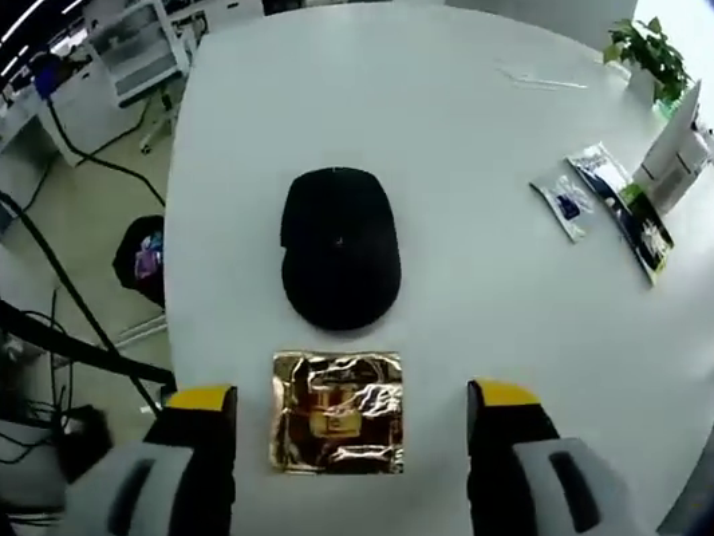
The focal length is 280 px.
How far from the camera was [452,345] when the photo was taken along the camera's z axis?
0.476 ft

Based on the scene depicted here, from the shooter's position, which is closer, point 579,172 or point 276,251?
point 276,251

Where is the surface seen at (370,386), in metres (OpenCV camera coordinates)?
(0.007, 0.059, 0.132)

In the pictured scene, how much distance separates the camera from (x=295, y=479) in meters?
0.113

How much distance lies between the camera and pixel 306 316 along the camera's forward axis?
144 millimetres

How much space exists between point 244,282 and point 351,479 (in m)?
0.128

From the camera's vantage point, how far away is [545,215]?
18.7 centimetres

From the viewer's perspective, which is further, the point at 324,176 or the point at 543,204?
the point at 543,204

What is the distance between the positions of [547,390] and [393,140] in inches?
8.63

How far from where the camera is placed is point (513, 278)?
0.163 metres

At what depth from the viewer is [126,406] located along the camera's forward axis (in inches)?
28.82

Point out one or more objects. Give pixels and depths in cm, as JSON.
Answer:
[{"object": "shiny gold foil sachet", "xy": [336, 412], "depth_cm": 12.5}]

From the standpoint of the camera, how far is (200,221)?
0.184 m

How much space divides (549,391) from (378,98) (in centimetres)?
29.4

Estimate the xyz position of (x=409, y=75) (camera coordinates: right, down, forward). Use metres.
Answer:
(0.066, -0.234, 0.285)

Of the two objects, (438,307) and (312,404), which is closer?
(312,404)

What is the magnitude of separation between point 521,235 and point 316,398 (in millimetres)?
170

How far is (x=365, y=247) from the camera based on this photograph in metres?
0.141
